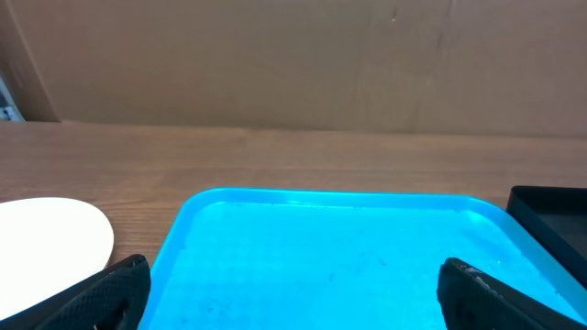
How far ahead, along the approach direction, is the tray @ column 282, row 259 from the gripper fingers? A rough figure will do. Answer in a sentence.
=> I'd say 163 mm.
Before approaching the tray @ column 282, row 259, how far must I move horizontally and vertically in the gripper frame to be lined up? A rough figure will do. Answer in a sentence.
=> Move the gripper 14 mm to the left and 151 mm down.
